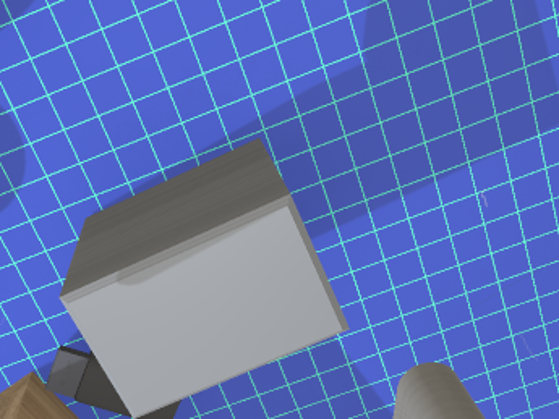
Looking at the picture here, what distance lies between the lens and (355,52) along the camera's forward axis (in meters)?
0.172

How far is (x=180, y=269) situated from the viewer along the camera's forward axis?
0.130m

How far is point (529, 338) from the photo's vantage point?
209mm

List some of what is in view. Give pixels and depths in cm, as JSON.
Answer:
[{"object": "plug", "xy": [93, 385], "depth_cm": 18.2}, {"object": "block", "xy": [198, 282], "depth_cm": 13.2}]

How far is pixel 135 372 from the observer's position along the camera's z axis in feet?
0.448

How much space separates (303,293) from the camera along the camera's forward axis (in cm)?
13.6

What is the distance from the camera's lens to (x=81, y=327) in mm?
131
